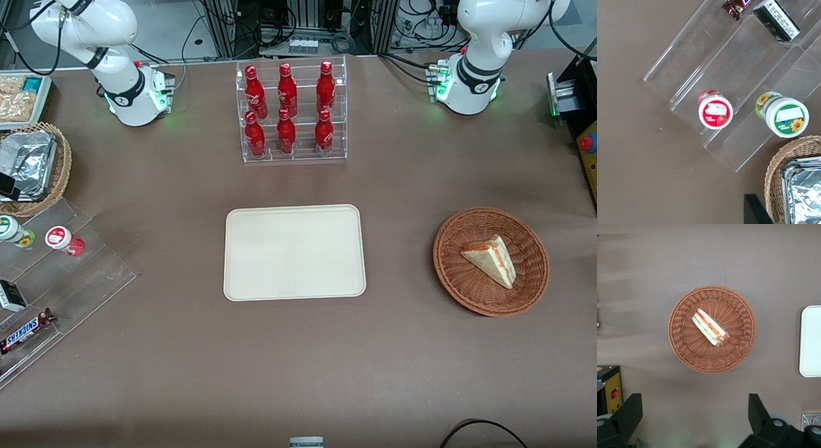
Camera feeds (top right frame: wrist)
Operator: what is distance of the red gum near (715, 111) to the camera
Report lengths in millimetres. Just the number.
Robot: 405
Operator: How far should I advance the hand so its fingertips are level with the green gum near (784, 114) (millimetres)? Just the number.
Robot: 195
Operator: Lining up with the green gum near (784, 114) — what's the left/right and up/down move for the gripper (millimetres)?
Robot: right by 141; up by 21
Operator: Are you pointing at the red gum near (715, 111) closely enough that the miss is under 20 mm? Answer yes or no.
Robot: no
